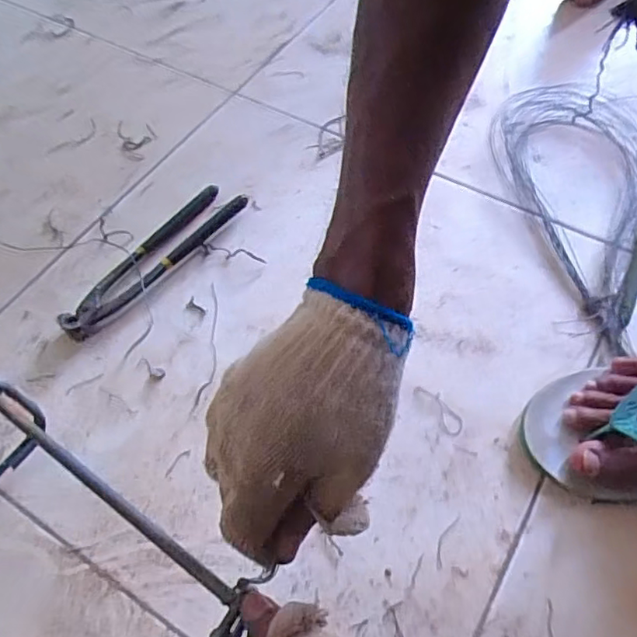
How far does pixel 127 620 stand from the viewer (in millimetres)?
404

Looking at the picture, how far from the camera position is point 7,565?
41.9 cm

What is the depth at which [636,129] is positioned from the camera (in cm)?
65.0

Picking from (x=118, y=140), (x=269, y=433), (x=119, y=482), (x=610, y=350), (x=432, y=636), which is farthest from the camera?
(x=118, y=140)

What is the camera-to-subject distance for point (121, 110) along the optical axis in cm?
66.2

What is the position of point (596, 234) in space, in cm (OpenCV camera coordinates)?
(28.3, -8.5, 57.6)

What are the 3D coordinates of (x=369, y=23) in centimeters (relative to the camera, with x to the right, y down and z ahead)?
(2.7, -15.4, 29.5)

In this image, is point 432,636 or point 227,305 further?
point 227,305

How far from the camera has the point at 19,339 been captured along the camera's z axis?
514mm

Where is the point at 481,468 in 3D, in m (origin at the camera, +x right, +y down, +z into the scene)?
(0.132, 0.121, 0.459)

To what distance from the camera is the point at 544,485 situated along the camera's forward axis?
1.469ft

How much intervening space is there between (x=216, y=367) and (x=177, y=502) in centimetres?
11.8

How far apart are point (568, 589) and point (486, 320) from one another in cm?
23.0

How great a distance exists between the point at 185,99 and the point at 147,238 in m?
0.212

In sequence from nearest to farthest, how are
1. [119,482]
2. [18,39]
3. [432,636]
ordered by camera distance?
[432,636] < [119,482] < [18,39]

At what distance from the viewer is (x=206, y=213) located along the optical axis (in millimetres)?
588

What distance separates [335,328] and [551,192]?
430 millimetres

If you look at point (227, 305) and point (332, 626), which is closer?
point (332, 626)

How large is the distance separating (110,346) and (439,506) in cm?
31.4

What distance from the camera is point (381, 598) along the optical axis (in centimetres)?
41.1

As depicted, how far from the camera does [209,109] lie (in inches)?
26.79

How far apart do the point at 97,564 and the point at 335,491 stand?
0.237 meters

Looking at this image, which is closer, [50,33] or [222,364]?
[222,364]
